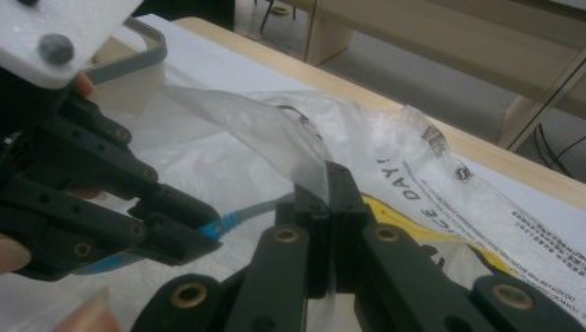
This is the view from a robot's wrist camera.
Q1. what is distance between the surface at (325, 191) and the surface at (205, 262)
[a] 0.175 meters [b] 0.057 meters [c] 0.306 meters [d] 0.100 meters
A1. a

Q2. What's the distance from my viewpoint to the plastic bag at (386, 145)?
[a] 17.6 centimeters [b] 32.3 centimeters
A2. b

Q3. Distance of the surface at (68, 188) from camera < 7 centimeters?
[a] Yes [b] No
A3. b

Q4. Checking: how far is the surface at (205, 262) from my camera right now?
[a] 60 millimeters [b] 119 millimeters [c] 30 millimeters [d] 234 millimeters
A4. d

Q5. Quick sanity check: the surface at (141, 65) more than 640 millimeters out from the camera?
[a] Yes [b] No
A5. b

